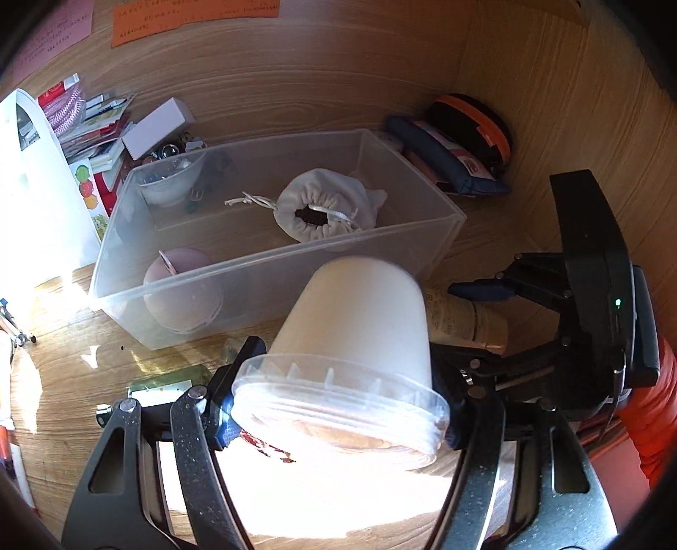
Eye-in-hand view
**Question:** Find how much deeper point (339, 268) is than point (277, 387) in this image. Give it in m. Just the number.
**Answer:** 0.049

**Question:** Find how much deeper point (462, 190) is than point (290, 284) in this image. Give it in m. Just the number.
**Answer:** 0.123

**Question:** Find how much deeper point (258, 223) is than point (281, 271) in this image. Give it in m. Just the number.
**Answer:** 0.103

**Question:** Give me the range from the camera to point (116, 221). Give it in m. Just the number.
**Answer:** 0.155

